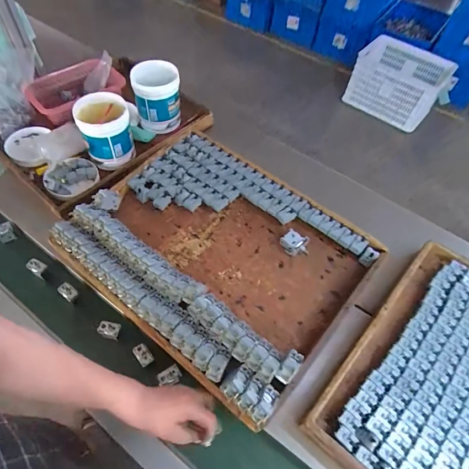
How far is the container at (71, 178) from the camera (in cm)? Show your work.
Edge pixels: (44, 187), (97, 168)
Physical size ≈ 14.3 cm
Size in the image = √((97 - 44)² + (187 - 168)²) = 56 px
Focal length ≈ 330 px
Distance from the camera = focal length · physical size / size in the image = 330 · 14.3 / 56 = 84.3 cm
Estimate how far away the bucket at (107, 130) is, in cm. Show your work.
Edge pixels: (94, 92), (114, 169)
Physical size ≈ 19.1 cm
Size in the image = √((114 - 94)² + (169 - 92)²) = 80 px
Distance from the camera = focal length · physical size / size in the image = 330 · 19.1 / 80 = 78.8 cm
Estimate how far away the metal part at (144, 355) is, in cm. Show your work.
Edge pixels: (136, 345), (149, 364)
Physical size ≈ 4.3 cm
Size in the image = √((149 - 136)² + (364 - 345)²) = 23 px
Distance from the camera = focal length · physical size / size in the image = 330 · 4.3 / 23 = 61.7 cm
